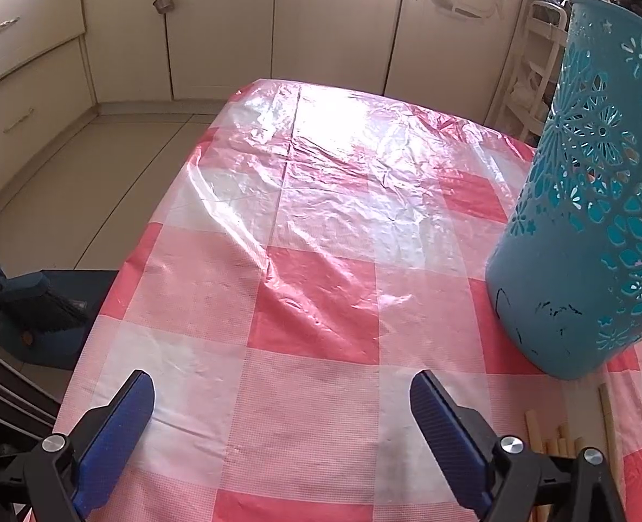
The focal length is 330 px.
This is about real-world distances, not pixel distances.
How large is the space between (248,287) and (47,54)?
121.5 cm

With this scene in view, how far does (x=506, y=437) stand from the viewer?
71mm

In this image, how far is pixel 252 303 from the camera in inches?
5.51

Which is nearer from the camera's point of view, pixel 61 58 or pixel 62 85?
pixel 61 58

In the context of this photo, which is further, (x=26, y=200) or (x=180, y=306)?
(x=26, y=200)

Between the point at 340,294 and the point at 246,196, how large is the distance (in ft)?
0.261

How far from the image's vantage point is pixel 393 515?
0.092m

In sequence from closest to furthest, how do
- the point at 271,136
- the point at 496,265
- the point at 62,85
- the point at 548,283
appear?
the point at 548,283 < the point at 496,265 < the point at 271,136 < the point at 62,85

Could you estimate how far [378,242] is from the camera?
0.179 m

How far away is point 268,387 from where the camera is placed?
0.385ft

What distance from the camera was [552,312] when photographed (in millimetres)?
127

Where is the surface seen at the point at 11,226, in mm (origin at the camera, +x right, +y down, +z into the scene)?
(-907, -125, 666)

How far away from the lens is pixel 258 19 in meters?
0.821

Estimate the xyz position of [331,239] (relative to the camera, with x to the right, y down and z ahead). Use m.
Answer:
(0.006, -0.011, 0.173)

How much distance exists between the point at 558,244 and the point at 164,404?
0.567ft

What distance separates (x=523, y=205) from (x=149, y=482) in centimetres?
20.0

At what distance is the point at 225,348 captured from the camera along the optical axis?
0.125m

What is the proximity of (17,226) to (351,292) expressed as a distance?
1039 millimetres

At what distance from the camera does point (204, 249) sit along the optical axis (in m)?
0.153

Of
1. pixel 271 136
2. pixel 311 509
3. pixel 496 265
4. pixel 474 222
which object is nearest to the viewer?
pixel 311 509

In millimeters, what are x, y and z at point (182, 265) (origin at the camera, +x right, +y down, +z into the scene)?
(-64, 1, 145)

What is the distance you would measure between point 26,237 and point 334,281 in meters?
0.956

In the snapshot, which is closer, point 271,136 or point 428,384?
point 428,384
